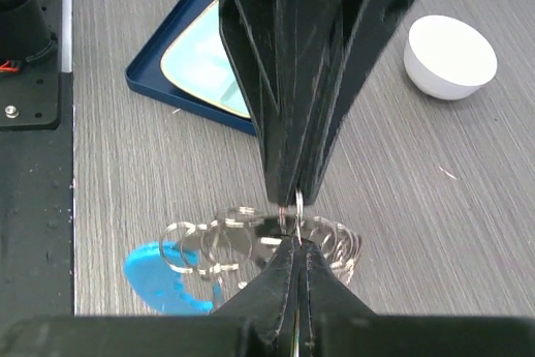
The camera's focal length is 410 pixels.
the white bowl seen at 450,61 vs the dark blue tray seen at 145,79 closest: The dark blue tray
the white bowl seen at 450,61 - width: 10.8 centimeters
